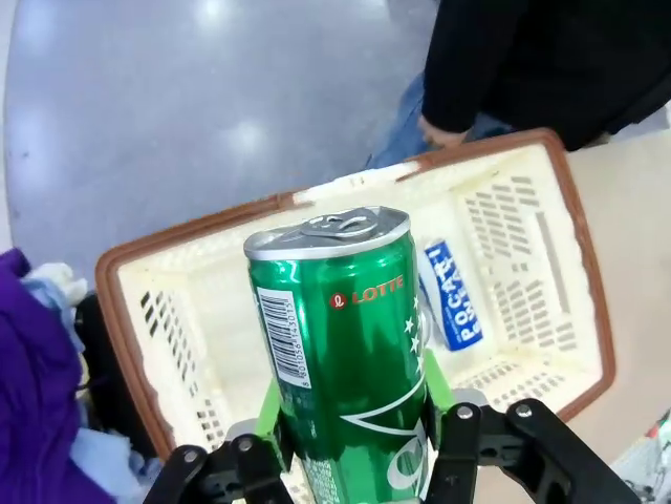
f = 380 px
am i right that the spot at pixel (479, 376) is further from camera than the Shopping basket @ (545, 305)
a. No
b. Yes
b.

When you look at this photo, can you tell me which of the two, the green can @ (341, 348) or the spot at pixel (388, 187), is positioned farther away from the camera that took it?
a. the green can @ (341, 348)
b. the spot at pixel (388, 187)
b.

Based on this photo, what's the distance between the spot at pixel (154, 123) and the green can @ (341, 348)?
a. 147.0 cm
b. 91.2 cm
a.

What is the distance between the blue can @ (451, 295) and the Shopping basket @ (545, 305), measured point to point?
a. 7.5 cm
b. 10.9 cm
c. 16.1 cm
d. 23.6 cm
b.

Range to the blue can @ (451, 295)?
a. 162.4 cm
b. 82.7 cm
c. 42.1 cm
c.

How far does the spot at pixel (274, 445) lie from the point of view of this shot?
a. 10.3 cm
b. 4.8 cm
a.

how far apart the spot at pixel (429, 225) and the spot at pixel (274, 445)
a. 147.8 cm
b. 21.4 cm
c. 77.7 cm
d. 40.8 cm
d.

